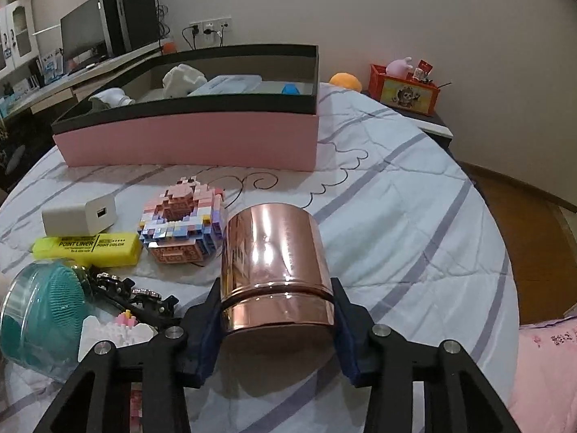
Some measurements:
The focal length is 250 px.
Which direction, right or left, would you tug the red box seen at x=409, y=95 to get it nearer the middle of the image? left
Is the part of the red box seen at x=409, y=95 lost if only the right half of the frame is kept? no
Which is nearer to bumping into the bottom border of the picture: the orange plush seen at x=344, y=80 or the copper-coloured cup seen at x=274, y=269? the copper-coloured cup
